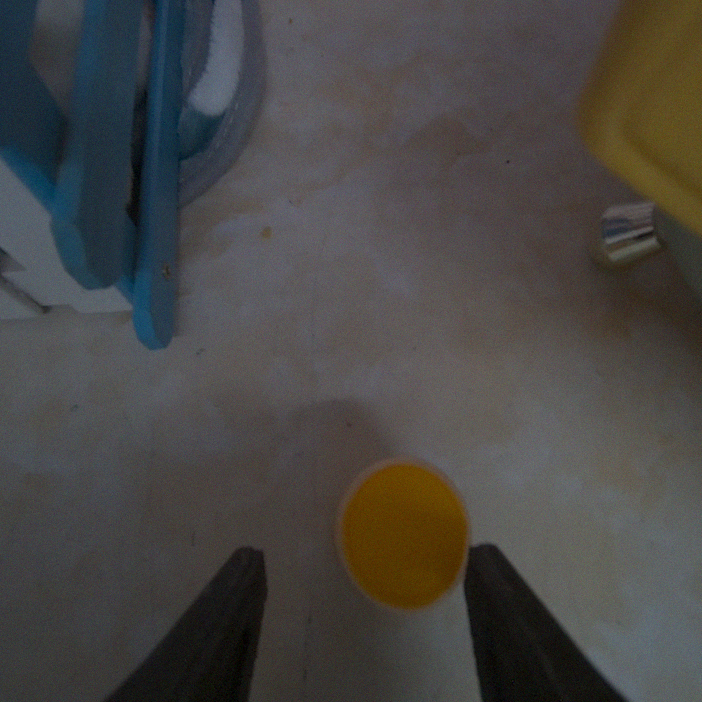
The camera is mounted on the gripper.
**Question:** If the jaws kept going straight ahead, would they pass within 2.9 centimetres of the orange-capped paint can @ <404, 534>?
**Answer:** Yes.

